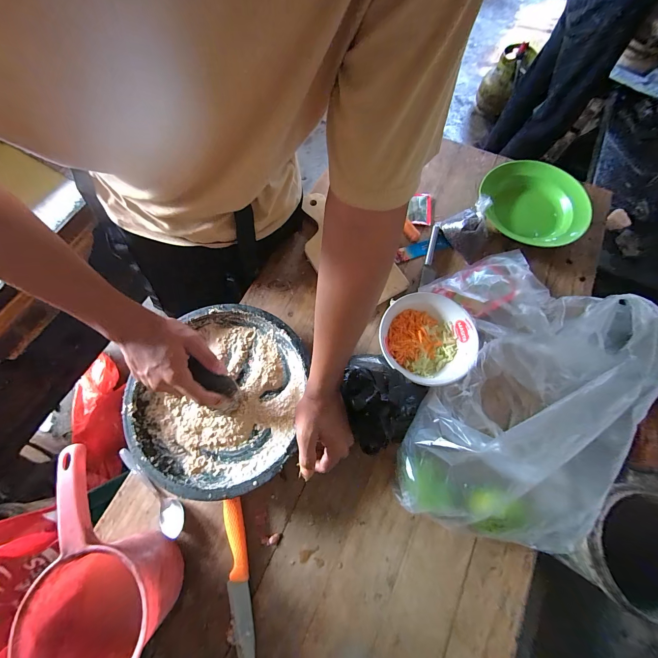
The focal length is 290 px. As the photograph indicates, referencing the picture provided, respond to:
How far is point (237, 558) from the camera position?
0.417 meters

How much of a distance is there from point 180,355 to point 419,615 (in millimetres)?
479

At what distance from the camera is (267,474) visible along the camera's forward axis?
0.417m

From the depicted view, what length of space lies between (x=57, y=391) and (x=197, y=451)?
914 mm

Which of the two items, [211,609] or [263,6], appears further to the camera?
[211,609]

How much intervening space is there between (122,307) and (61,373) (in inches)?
36.93

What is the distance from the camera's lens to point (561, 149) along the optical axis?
54.40 inches

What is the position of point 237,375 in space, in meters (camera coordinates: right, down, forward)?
(-0.152, 0.077, 0.483)

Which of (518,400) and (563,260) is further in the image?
(563,260)

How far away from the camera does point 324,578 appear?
0.427 meters

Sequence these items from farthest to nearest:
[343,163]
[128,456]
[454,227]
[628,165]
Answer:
[628,165]
[454,227]
[128,456]
[343,163]

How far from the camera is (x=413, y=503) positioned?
15.88 inches

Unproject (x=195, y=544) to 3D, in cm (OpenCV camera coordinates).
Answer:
(-20.1, 32.2, 43.9)

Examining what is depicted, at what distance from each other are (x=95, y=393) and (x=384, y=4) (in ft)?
4.895

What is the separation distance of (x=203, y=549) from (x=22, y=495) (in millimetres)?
1012

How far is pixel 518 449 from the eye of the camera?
13.22 inches

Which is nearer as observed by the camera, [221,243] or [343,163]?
[343,163]

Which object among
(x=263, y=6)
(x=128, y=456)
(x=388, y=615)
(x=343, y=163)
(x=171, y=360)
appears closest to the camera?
(x=263, y=6)

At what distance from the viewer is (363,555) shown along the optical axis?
0.436m

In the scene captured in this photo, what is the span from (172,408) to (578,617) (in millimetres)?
1603

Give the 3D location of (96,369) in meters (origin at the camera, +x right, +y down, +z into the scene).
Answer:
(-0.985, 0.172, 1.219)

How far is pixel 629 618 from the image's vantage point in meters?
0.987

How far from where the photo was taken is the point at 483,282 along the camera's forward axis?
0.517 metres
